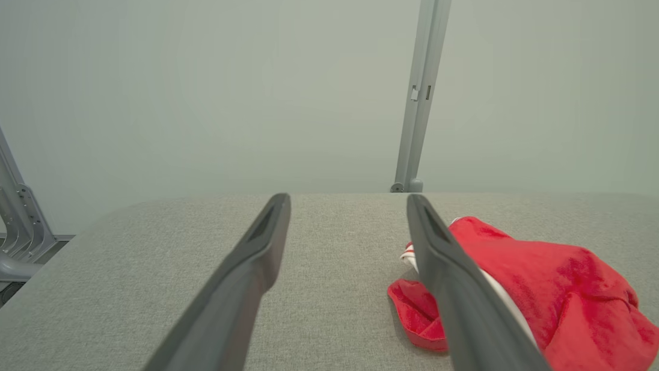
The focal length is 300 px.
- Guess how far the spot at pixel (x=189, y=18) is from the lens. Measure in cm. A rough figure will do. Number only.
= 60
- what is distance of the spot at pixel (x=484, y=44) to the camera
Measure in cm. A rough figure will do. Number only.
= 67
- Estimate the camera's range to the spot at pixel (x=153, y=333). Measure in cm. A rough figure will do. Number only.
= 26
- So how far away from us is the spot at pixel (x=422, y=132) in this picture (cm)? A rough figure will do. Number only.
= 76
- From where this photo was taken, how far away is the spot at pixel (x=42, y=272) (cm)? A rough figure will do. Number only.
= 33
